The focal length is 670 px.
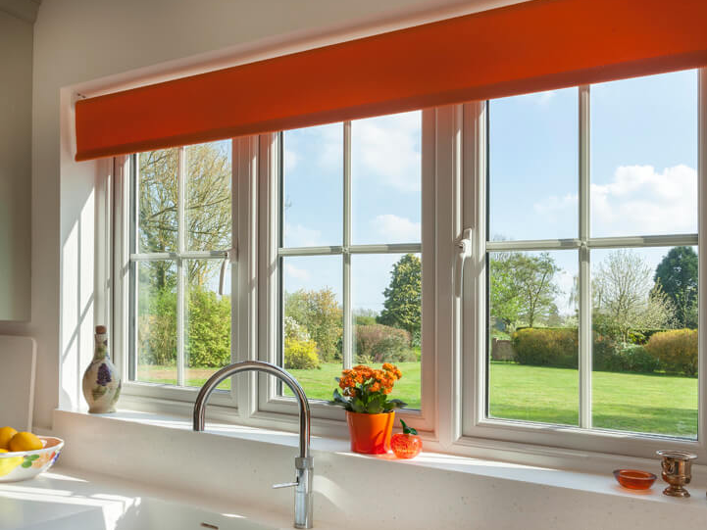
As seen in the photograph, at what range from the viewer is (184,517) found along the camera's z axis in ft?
6.04

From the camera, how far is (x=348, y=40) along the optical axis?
5.89 feet

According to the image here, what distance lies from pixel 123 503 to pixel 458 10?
62.1 inches

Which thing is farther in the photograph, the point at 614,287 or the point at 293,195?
the point at 293,195

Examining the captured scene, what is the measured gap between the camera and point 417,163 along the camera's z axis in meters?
1.83

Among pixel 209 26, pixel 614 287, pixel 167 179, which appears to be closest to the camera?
pixel 614 287

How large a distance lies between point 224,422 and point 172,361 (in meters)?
0.32

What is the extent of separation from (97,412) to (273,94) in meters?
1.22

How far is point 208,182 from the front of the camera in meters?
2.26

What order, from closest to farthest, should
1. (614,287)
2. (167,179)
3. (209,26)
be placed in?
(614,287) < (209,26) < (167,179)

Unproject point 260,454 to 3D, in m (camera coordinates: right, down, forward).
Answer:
(-0.25, 0.52, 1.84)

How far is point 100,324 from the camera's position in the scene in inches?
97.0

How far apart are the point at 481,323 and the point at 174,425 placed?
1.01 metres

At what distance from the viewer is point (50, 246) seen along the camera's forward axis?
2.40 m

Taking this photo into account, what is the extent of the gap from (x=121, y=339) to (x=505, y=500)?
5.07 feet

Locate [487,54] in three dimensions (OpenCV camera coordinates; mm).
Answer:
(309, -483, 1530)

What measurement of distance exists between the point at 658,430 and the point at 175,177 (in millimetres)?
1700

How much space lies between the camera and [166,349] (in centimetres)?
235

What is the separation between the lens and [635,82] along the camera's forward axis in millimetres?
1512

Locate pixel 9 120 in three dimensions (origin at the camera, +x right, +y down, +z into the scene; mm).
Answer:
(-1210, -511, 2406)

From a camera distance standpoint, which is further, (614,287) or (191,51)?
(191,51)

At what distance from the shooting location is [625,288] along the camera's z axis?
4.98 feet

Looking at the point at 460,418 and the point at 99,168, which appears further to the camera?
the point at 99,168
